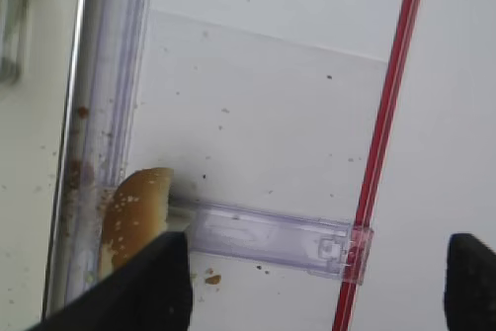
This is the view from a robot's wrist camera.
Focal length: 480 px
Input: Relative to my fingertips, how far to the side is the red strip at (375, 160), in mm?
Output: 39 right
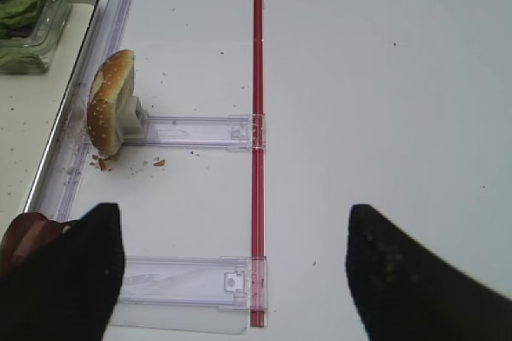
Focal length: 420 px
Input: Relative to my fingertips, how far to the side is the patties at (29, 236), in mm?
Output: 138 left
